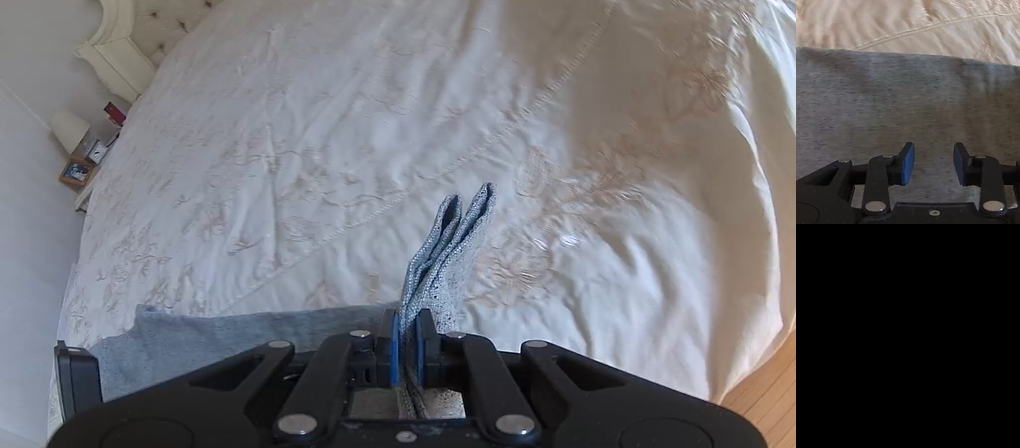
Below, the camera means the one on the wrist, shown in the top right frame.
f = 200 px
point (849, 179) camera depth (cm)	9
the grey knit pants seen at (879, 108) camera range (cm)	20
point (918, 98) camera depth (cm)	20
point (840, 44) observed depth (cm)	22
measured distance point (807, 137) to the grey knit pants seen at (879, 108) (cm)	8
